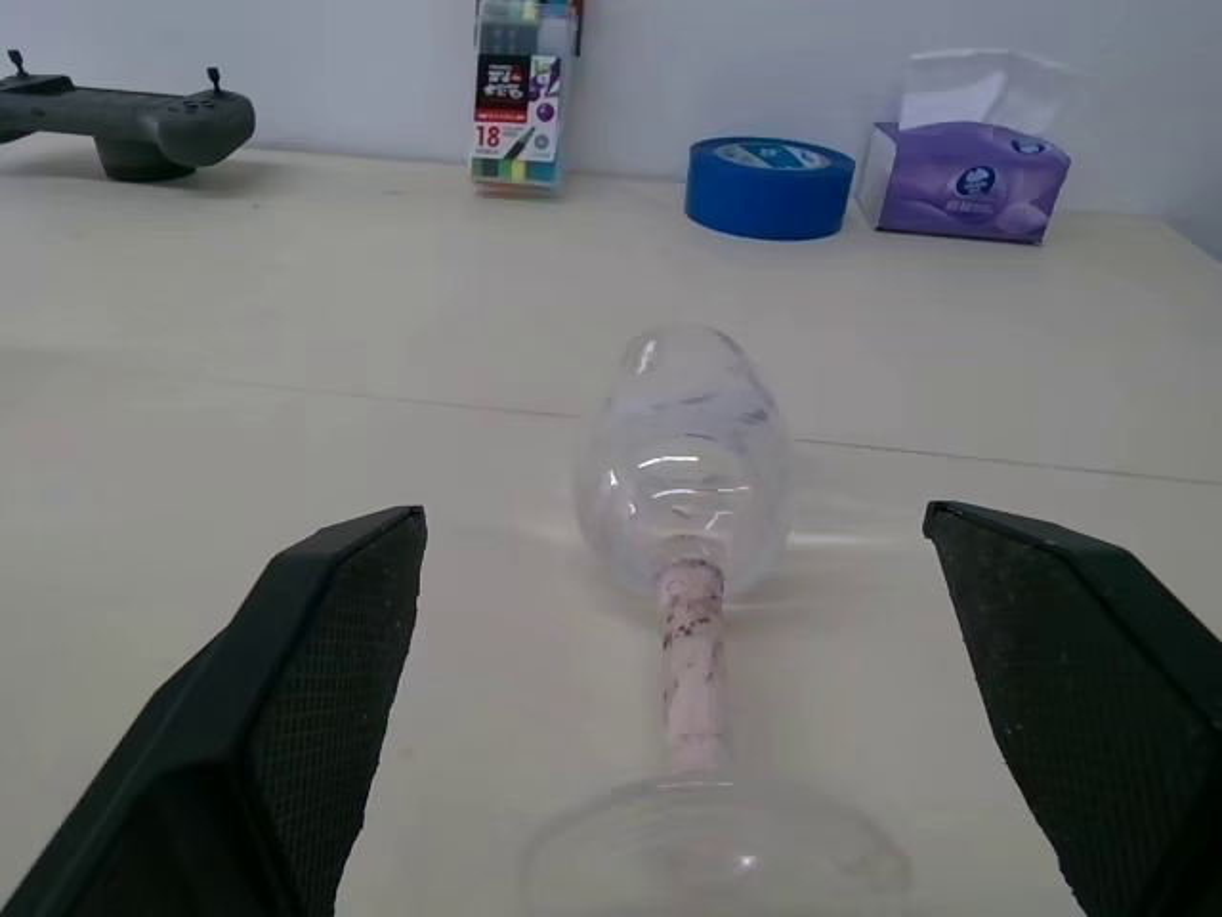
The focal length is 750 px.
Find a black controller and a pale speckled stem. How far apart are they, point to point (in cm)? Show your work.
Black controller: at (155, 138), depth ≈ 48.8 cm
Pale speckled stem: at (690, 583), depth ≈ 17.0 cm
Offset in the image plane ≈ 40.0 cm
Depth offset = 48.8 - 17.0 = 31.8 cm
Straight-line distance = √(offset in the image plane² + depth offset²) = √(40.0² + 31.8²) = 51.1 cm
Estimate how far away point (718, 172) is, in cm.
49.8
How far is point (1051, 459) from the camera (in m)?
0.290
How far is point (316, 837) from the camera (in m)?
0.066
